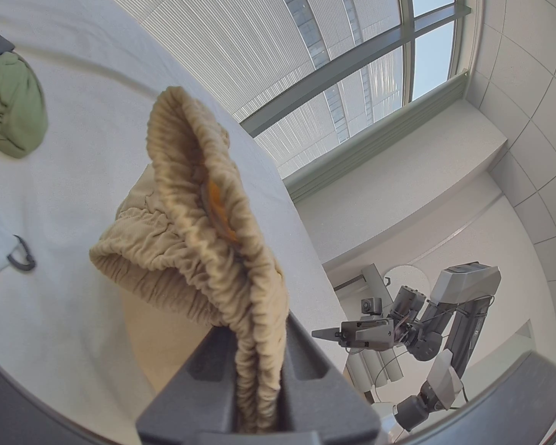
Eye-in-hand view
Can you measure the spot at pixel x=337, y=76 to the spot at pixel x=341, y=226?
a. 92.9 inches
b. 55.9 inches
b
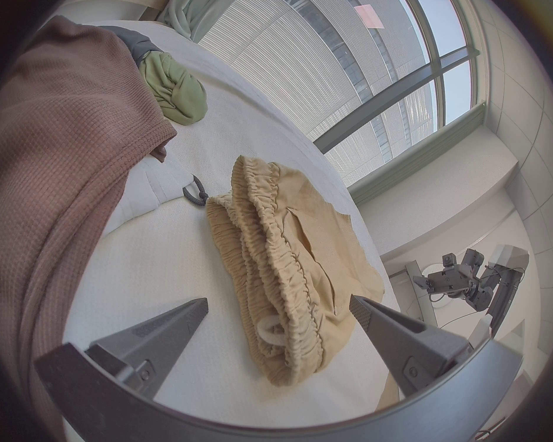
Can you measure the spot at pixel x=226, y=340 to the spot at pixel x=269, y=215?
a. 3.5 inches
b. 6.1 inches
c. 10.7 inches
a
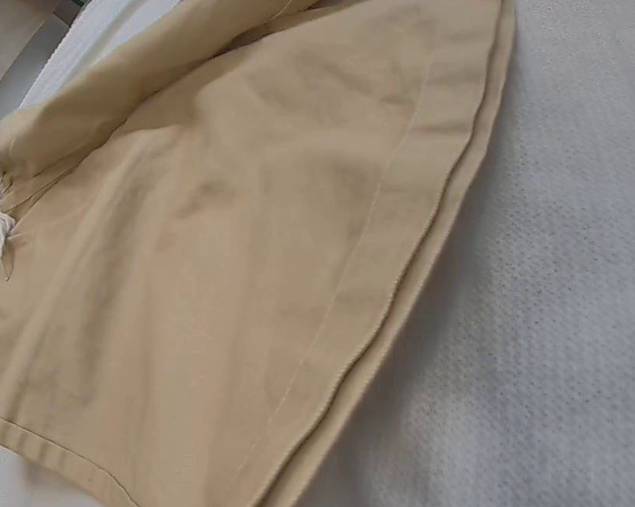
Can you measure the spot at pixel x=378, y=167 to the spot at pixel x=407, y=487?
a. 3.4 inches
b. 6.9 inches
a
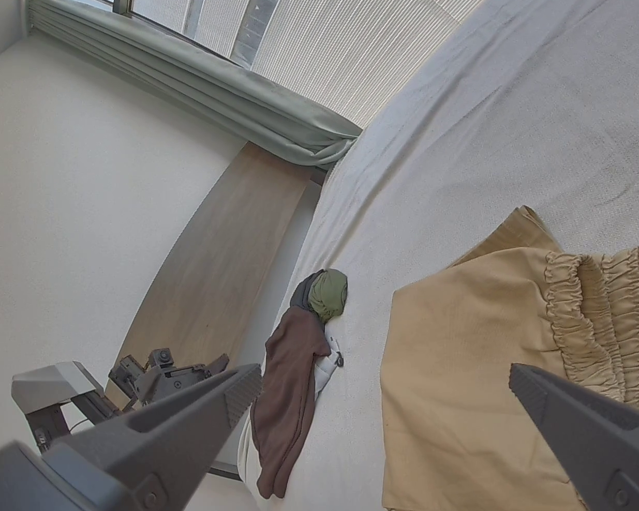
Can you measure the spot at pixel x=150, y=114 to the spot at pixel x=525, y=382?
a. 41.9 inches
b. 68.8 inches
b
